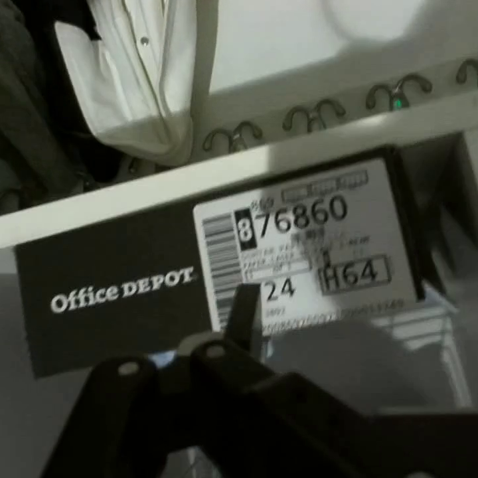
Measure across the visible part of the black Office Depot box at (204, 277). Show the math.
Actual size: about 21.9 cm
Opposite edges: (25, 325), (416, 222)
Size in the image = sqrt((416 - 25)^2 + (325 - 222)^2) = 404 px
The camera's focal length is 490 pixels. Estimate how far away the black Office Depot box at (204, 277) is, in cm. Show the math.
Depth = focal length * actual size / size in the image = 490 * 21.9 / 404 = 26.6 cm
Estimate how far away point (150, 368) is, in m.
0.108
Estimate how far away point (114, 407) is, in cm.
9.5
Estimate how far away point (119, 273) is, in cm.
26.1
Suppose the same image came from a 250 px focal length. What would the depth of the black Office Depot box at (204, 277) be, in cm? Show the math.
Depth = focal length * actual size / size in the image = 250 * 21.9 / 404 = 13.6 cm
